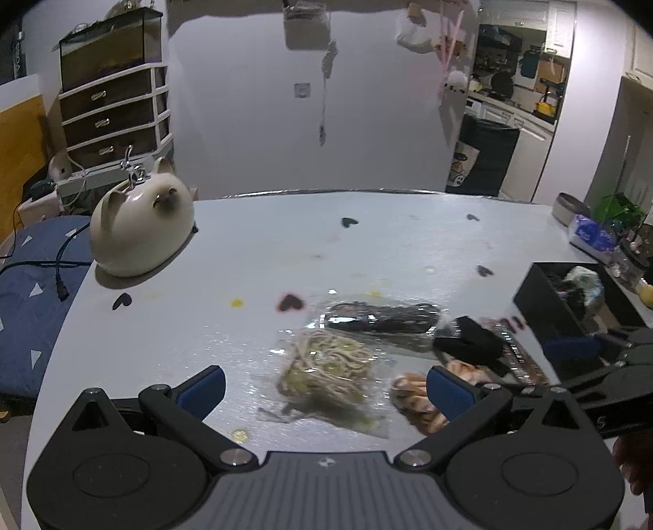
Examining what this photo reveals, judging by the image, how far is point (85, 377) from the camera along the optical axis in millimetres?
245

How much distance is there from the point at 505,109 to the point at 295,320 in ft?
8.573

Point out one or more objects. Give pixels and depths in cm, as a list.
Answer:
- cream ceramic cat-shaped ornament (141,228): 32.4 cm

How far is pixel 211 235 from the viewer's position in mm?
432

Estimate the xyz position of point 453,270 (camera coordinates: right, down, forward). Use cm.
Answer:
(18.4, -4.0, 41.0)

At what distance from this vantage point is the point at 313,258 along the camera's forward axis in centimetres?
40.6

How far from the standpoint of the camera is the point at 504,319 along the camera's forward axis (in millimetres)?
349

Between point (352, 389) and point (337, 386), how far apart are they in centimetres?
1.2

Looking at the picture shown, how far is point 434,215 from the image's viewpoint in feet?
1.711

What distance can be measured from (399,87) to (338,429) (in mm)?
1146

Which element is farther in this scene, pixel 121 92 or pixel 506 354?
pixel 121 92

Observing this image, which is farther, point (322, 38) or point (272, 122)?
point (272, 122)

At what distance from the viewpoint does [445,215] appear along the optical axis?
1.730 feet

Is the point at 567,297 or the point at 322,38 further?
the point at 322,38

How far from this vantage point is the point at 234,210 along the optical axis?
486mm

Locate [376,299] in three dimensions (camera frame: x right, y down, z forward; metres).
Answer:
(0.061, 0.001, 0.359)

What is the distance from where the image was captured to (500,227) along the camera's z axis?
523 millimetres

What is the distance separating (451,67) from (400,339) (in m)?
1.139
